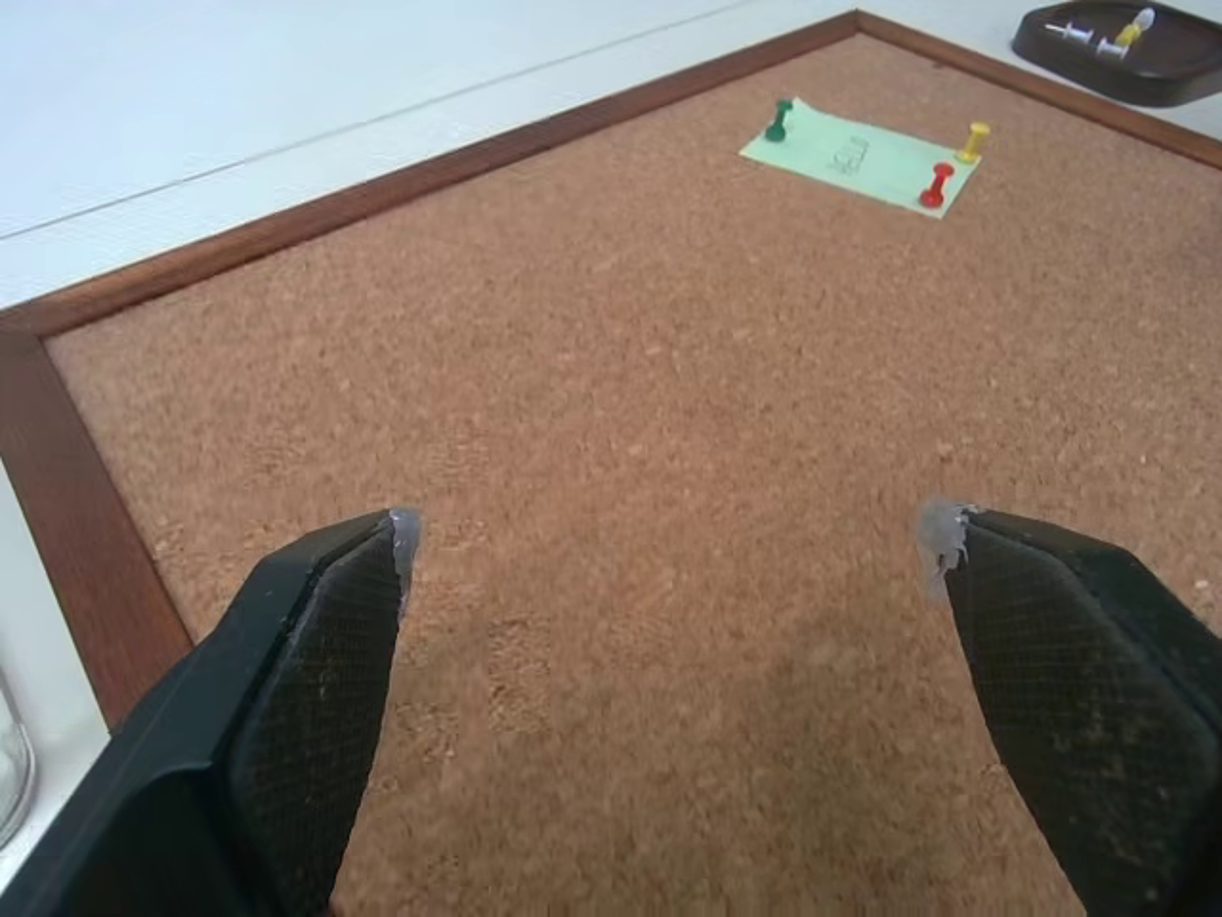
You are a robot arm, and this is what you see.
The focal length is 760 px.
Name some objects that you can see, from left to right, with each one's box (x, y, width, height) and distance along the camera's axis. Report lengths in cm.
1. framed cork board: [0, 13, 1222, 896], 18.9 cm
2. green paper note: [741, 99, 239, 119], 27.2 cm
3. red push pin: [920, 162, 35, 46], 25.1 cm
4. yellow push pin: [955, 122, 36, 42], 27.8 cm
5. black tray: [1012, 0, 210, 107], 34.2 cm

